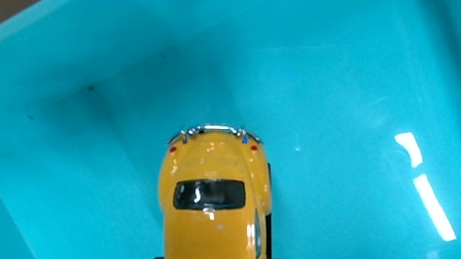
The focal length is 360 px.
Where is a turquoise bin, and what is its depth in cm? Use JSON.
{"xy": [373, 46], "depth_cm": 19.5}
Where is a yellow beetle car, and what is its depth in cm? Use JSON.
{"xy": [215, 174], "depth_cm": 13.7}
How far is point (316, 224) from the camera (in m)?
0.222
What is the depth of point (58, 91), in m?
0.207
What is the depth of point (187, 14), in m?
0.173
